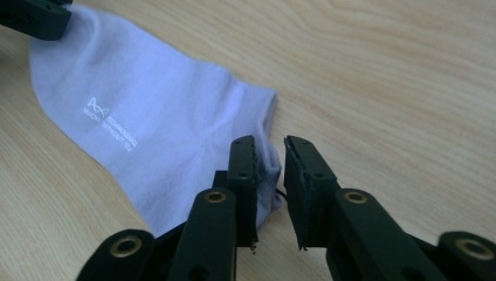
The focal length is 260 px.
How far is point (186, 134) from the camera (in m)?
0.128
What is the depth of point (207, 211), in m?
0.063
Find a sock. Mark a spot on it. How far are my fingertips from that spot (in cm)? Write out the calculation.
Where the fingertips would meet: pixel (267, 155), depth ≈ 11.2 cm
Sock: pixel (152, 108), depth ≈ 14.6 cm
Forward = object depth − fingertip depth = 14.6 − 11.2 = 3.4 cm
Right of the fingertips ≈ -6.3 cm
Down from the fingertips ≈ -2.5 cm
Distance = √(forward² + right² + down²) = √(3.4² + (-6.3)² + (-2.5)²) = 7.6 cm
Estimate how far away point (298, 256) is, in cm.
11.8
